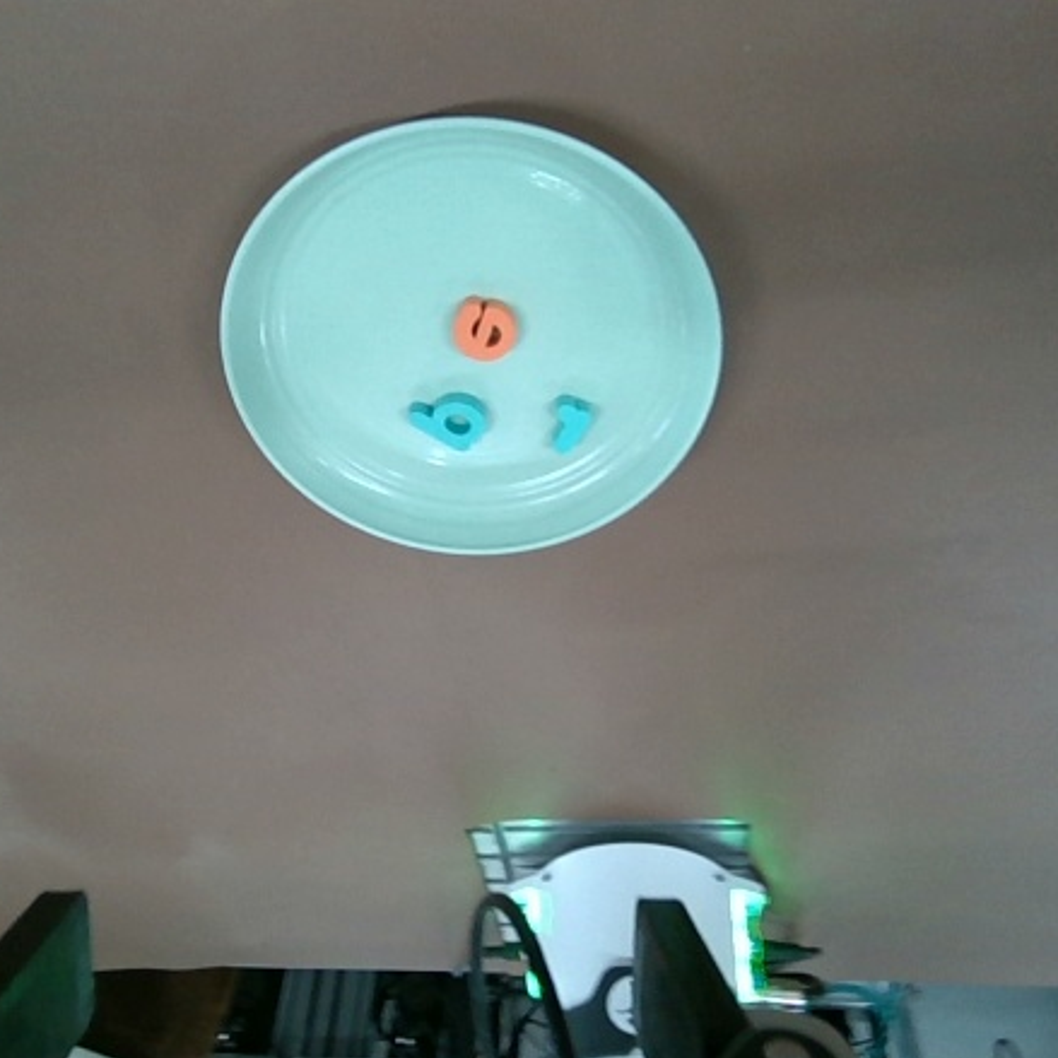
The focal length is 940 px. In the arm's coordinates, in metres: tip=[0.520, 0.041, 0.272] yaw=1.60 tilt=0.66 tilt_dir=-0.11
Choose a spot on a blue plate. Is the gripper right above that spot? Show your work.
Blue plate: at (422, 215)
Going straight down, the gripper lands at: (469, 246)
Gap right in the image ≈ -0.018 m
Gap up in the image ≈ 0.013 m
Image right, in the arm's axes = (cos(yaw), sin(yaw)) = (cos(1.60), sin(1.60)) = (-0.029, 1.000)
Image up, in the arm's axes = (-sin(yaw), cos(yaw)) = (-1.000, -0.029)
Move = gap right · image right + gap up · image up = -0.018 · (-0.029, 1.000) + 0.013 · (-1.000, -0.029) = (-0.012, -0.018) m
Goal = tip + move = (0.520, 0.041) + (-0.012, -0.018) = (0.508, 0.023) m
Distance to move = √((-0.012)² + (-0.018)²) = 0.022 m
Lined up (within 0.02 m)? 0.022 ≥ 0.02, so no
